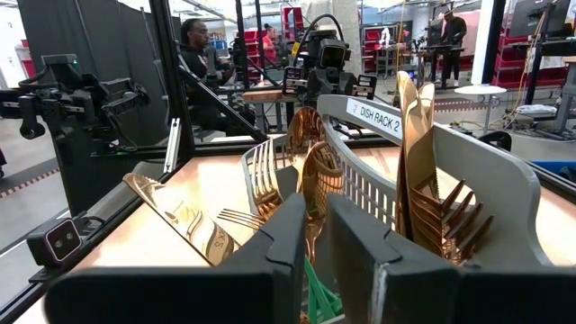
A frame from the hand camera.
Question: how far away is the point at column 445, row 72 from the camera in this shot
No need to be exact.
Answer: 4207 mm

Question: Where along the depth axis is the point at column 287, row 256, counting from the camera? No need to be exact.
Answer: 64 mm

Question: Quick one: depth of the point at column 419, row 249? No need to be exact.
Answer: 66 mm

